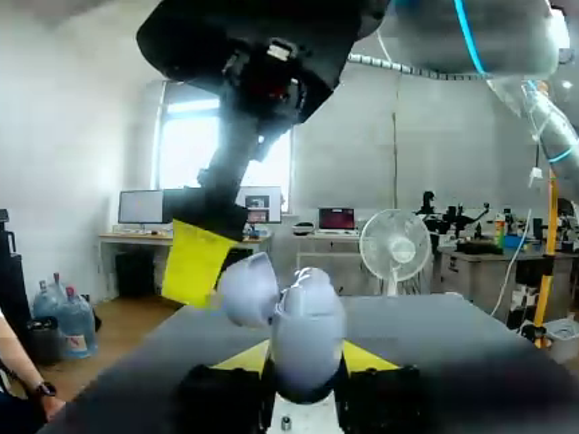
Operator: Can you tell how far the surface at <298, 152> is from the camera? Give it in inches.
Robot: About 113 in
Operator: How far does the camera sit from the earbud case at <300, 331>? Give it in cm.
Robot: About 8 cm
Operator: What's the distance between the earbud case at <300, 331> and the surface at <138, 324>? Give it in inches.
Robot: About 96 in
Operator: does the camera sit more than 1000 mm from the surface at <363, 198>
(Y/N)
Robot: Y
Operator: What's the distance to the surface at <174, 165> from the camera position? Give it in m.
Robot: About 3.08 m
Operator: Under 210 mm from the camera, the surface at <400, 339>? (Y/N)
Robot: N
